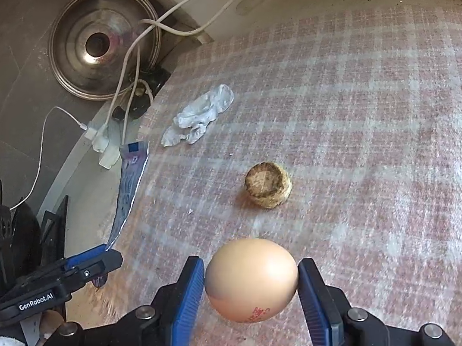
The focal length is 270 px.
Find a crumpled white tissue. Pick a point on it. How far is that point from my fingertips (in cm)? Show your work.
Where the fingertips would meet: at (249, 265), depth ≈ 12.9 cm
Crumpled white tissue: at (201, 113), depth ≈ 33.6 cm
Forward = object depth - fingertip depth = 33.6 - 12.9 = 20.7 cm
Right of the fingertips ≈ -6.1 cm
Down from the fingertips ≈ -14.1 cm
Straight-line distance = √(forward² + right² + down²) = √(20.7² + (-6.1)² + (-14.1)²) = 25.8 cm
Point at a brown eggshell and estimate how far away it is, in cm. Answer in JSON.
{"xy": [252, 279], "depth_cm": 10.2}
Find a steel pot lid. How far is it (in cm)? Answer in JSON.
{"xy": [102, 42], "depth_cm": 48.2}
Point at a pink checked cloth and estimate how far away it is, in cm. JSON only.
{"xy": [417, 135], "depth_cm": 17.0}
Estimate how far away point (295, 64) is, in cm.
29.1
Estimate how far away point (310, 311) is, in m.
0.091
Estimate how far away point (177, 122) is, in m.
0.359
